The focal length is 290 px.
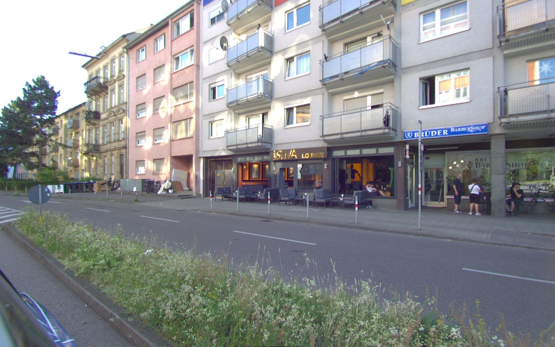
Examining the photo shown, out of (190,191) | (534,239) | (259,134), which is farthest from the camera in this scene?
(190,191)

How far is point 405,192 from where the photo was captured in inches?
516

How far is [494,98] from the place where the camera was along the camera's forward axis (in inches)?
427

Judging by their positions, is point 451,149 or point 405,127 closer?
point 405,127

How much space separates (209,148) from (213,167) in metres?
1.87

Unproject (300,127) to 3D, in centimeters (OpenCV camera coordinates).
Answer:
(159, -251, 1653)

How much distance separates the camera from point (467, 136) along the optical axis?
11520 mm

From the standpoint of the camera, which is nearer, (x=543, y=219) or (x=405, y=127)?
(x=543, y=219)

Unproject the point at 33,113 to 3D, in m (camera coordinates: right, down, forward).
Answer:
(-31.29, -7.54, 37.66)

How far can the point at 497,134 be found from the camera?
35.8 ft

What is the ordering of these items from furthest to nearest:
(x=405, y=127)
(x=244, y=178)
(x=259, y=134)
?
(x=244, y=178), (x=259, y=134), (x=405, y=127)

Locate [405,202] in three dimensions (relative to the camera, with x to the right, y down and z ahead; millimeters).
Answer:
(6020, 1324, 13068)

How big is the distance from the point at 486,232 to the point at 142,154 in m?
29.0

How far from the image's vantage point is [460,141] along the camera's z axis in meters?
13.3

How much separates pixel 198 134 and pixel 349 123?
43.7 feet

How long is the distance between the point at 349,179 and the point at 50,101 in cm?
4238

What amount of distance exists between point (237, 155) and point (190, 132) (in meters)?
6.02

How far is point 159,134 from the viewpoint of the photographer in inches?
1081

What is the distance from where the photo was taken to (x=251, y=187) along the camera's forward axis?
20.1 metres

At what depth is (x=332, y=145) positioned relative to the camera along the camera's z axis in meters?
15.2

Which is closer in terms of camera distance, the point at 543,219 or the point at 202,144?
the point at 543,219

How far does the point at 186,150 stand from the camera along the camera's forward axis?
23.7 meters

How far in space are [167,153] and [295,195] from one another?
14.9m
